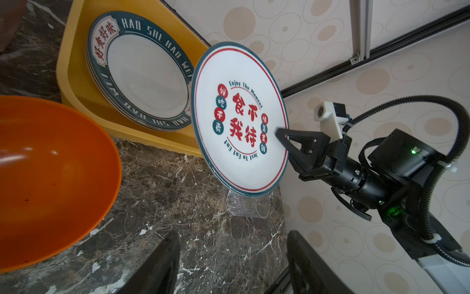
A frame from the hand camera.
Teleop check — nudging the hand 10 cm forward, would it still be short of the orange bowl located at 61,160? no
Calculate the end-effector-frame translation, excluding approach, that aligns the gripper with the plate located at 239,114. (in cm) right: 1.2 cm, up: 2.3 cm
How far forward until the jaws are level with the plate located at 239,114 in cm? 16.3 cm
